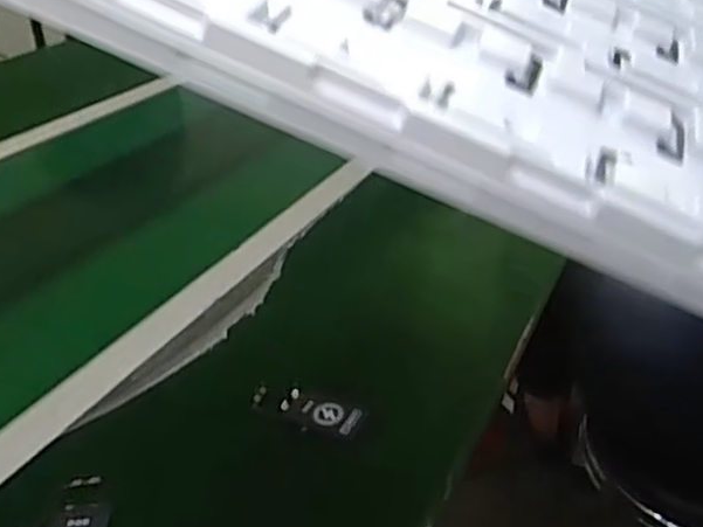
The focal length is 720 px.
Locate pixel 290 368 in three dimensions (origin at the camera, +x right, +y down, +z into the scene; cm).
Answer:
(-5.0, 9.2, 64.1)

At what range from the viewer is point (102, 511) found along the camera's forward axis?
522 millimetres

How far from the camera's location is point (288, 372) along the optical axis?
0.64 meters

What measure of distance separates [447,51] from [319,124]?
6.5cm

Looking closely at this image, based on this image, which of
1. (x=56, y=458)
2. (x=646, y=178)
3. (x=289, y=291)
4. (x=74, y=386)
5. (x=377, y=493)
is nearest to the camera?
(x=646, y=178)

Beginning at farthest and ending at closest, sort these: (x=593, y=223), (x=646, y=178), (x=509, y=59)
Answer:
(x=509, y=59) → (x=646, y=178) → (x=593, y=223)

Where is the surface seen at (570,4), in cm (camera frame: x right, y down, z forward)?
(10.1, -11.9, 32.1)

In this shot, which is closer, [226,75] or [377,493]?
[226,75]

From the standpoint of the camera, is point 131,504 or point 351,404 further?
point 351,404

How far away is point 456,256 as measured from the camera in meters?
0.79

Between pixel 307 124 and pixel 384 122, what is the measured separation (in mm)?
25

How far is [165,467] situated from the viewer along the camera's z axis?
1.802 feet

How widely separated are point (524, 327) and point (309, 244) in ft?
0.86

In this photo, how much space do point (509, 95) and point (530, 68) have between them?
0.02m

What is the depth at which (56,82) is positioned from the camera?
1241mm

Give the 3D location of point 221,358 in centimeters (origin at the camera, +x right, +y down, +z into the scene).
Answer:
(-10.9, 8.3, 65.1)

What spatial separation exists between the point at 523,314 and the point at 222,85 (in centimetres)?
53.0

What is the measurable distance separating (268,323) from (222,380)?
0.297 ft

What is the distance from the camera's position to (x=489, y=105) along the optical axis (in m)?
0.24

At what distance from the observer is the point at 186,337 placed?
68.5cm

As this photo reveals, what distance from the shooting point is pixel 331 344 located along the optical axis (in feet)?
2.21

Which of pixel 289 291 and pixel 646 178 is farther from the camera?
pixel 289 291

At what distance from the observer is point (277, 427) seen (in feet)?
1.90
